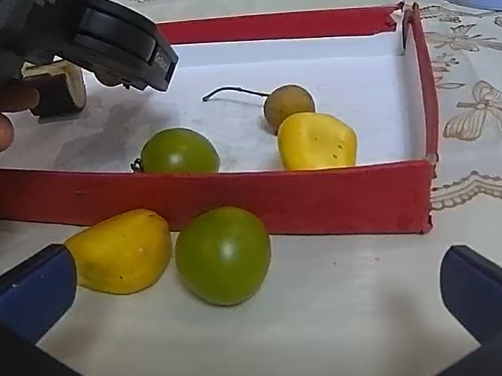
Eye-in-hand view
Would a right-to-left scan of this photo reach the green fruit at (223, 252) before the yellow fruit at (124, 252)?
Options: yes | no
yes
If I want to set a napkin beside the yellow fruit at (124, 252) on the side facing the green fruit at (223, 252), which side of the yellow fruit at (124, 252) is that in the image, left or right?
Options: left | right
right
